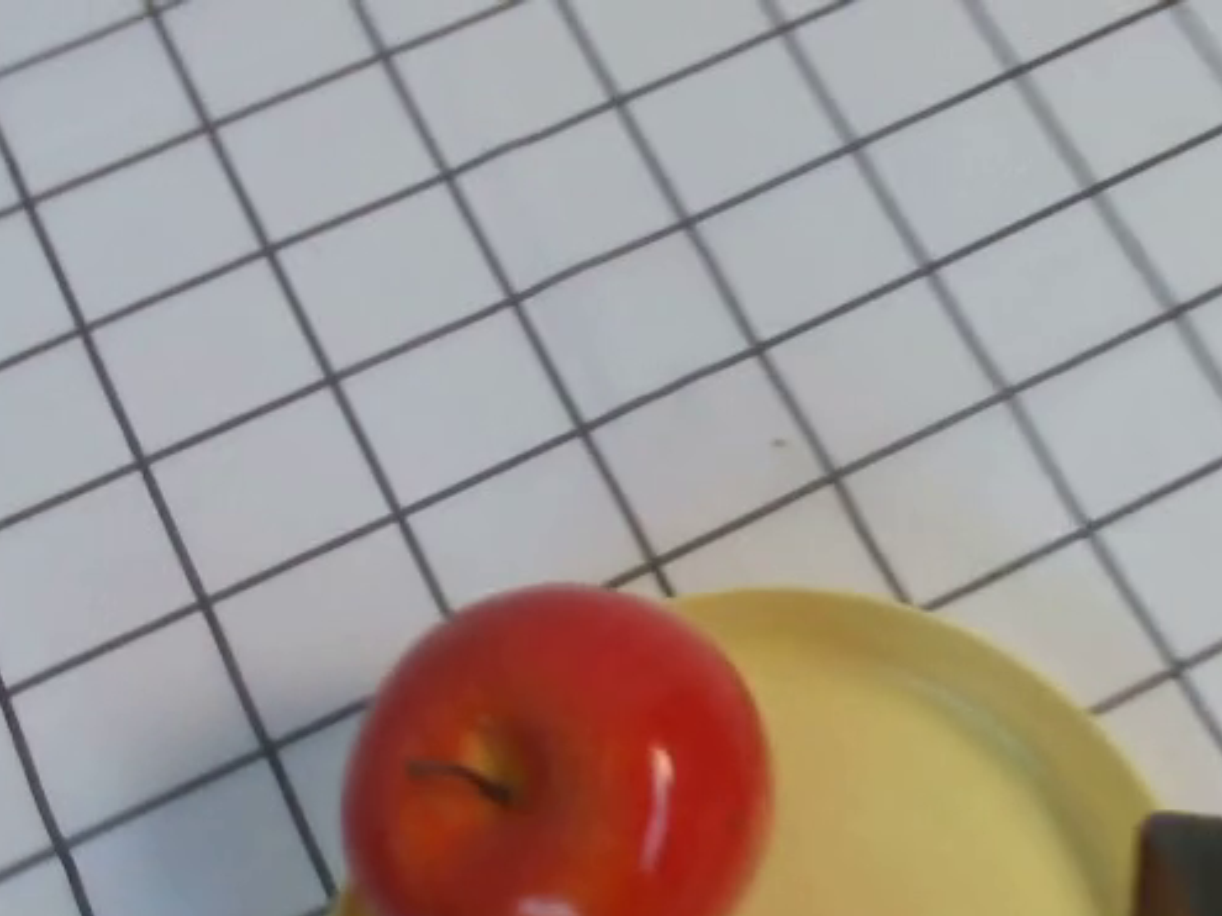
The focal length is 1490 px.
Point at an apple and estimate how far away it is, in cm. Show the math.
Location: (561, 783)
Edges: (373, 702), (744, 888)
Size in the image = √((744 − 373)² + (888 − 702)²) = 415 px
True size ≈ 7.8 cm
Distance from the camera = focal length × true size / size in the image = 1490 × 7.8 / 415 = 28.0 cm
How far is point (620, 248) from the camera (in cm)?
39.3
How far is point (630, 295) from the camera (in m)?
0.389
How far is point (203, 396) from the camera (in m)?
0.381
